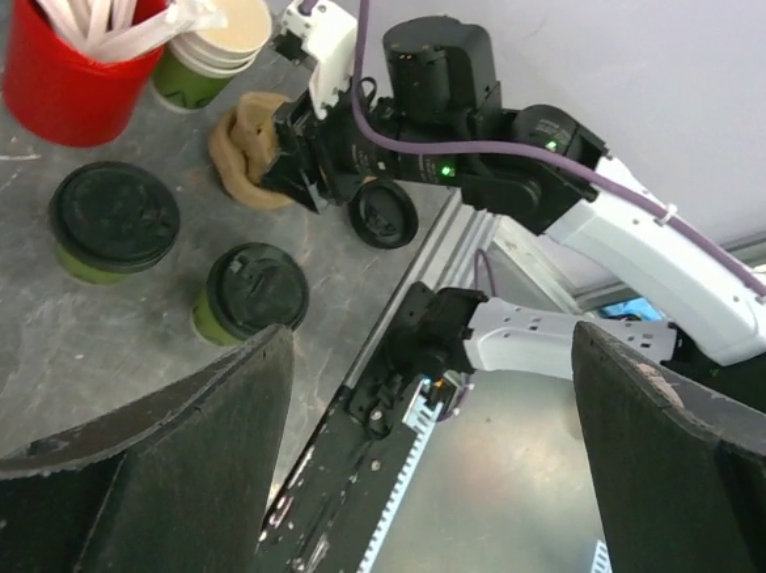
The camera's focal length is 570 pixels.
Along the approach direction, how far is the black lid at column 114, row 206 past the fingertips? 22.7 cm
Tell me the sideways distance I'd have to cover to line up with the black lid at column 114, row 206. left 24.3 cm
